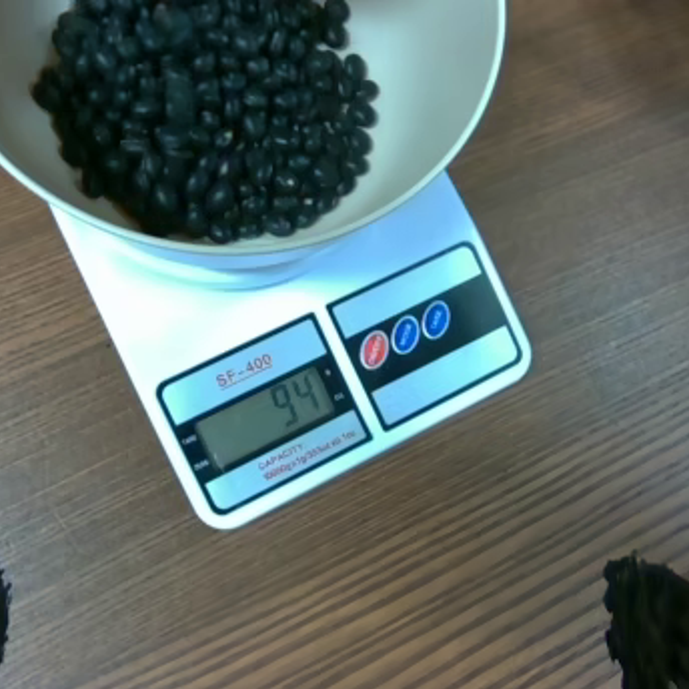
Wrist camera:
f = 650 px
> How big is the sideways gap from the hand to the bean-filled bowl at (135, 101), and which way? A rough figure will do. Reply in plain English.
Should be 7 centimeters to the left.
> does the gripper need to shift right to line up with the display
(yes/no)
No
> how far forward along the approach axis is the bean-filled bowl relative to the finger tips
A rough figure will do. Reply in plain English.
About 17 centimeters.
